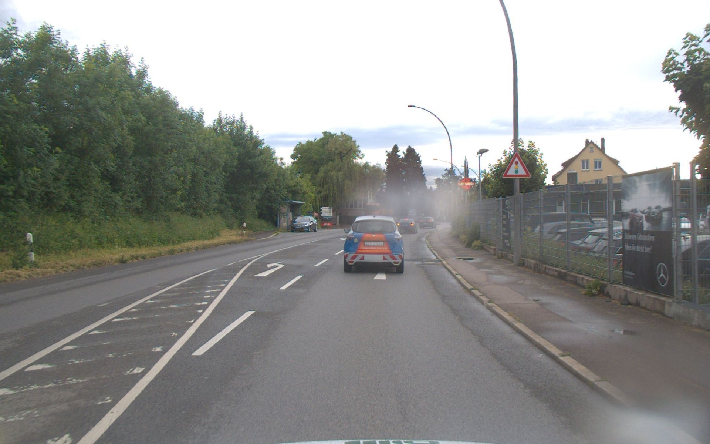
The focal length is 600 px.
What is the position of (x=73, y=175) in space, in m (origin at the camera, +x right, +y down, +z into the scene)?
(-10.72, -1.51, 22.30)

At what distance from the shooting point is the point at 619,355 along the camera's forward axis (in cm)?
637

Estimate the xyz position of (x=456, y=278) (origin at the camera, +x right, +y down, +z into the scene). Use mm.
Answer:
(2441, 1460, 15257)

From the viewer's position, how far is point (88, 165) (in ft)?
75.7

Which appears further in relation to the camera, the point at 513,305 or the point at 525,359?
the point at 513,305

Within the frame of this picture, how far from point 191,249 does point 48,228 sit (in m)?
7.76

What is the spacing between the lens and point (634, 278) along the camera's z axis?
1002 centimetres

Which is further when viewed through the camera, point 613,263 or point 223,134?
point 223,134

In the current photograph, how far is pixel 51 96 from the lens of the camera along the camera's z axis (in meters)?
19.7

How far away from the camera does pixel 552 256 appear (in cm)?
1524

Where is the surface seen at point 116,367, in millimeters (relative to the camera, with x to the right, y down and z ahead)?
(-2427, 1413, 5924)

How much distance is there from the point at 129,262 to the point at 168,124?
37.4ft

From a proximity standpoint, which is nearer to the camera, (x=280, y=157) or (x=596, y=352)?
(x=596, y=352)

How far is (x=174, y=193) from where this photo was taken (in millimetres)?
34402

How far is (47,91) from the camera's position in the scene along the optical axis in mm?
19617

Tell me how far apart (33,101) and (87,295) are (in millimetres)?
8846

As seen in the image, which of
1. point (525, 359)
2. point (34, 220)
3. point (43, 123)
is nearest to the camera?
point (525, 359)

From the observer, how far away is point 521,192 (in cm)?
3127

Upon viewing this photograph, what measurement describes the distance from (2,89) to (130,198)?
9415 mm

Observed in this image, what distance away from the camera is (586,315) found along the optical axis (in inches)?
350

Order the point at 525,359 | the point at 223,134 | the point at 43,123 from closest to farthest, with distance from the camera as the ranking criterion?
the point at 525,359, the point at 43,123, the point at 223,134

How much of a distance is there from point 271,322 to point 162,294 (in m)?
3.78

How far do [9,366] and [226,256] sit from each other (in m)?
16.8
